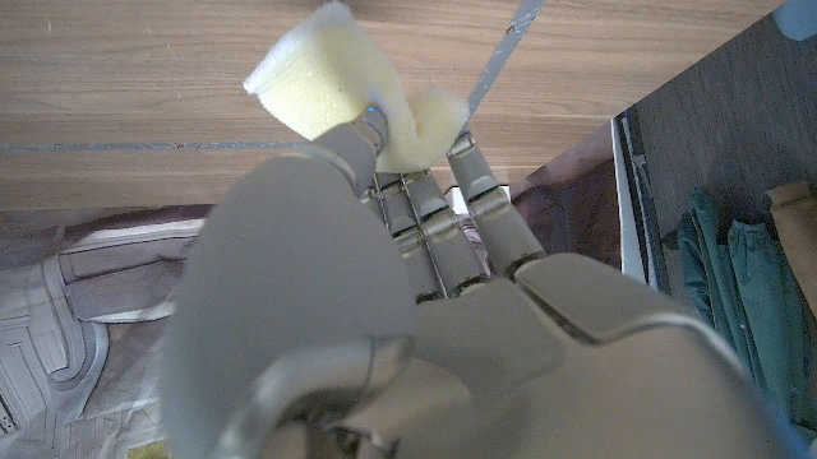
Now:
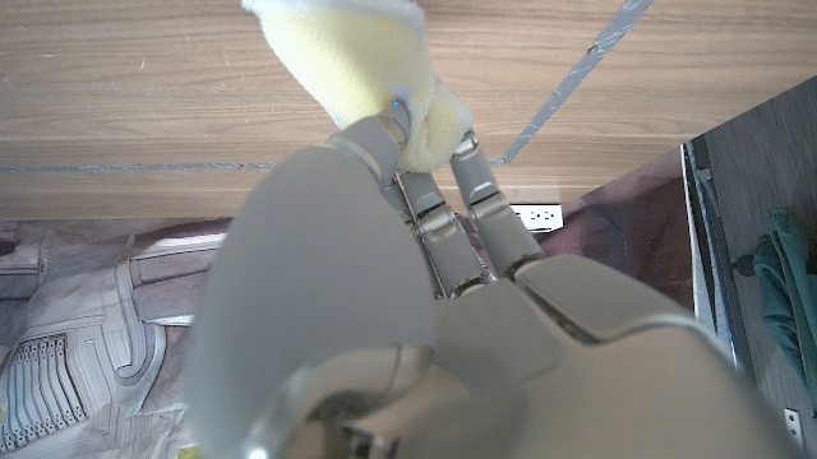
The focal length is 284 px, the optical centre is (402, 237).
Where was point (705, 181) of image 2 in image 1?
[640, 166]
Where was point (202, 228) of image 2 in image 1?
[144, 218]
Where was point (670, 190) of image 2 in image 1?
[604, 171]
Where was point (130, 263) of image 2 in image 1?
[60, 257]
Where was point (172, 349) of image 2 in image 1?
[117, 348]
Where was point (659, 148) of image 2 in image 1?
[584, 129]
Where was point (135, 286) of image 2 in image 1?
[68, 282]
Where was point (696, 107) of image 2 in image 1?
[608, 89]
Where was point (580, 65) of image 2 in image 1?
[502, 45]
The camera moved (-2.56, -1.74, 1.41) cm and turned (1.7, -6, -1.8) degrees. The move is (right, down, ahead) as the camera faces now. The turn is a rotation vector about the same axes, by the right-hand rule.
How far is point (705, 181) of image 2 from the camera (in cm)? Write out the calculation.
Same point in image 1: (640, 166)
Lens distortion: small
Without the rotation = (640, 166) rotated by (-1.7, 6, 1.8) degrees = (696, 177)
Parallax in x = 696 - 705 = -9 px, too small to triangulate
Estimated depth ~ 142.9 cm
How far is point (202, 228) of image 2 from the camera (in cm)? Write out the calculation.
Same point in image 1: (144, 218)
Lens distortion: small
Without the rotation = (144, 218) rotated by (-1.7, 6, 1.8) degrees = (195, 221)
Parallax in x = 195 - 202 = -7 px, too small to triangulate
Estimated depth ~ 64.1 cm
